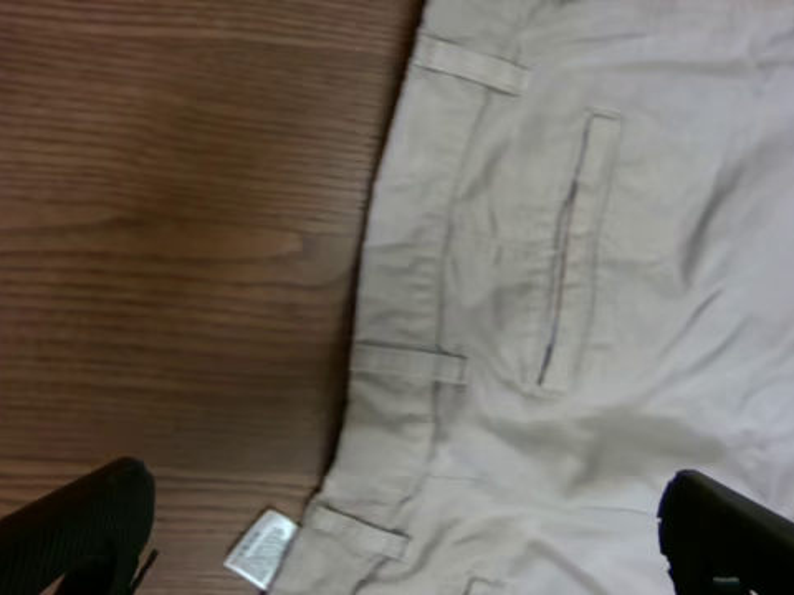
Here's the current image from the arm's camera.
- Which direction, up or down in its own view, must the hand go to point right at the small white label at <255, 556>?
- down
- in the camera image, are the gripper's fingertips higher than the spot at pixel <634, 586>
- yes
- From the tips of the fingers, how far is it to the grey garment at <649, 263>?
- roughly 0.241 metres
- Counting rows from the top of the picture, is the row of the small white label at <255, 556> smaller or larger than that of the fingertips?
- larger
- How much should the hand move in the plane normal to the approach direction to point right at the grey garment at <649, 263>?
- 0.130 metres right / 0.039 metres down
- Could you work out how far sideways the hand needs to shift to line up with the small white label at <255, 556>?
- 0.080 metres left
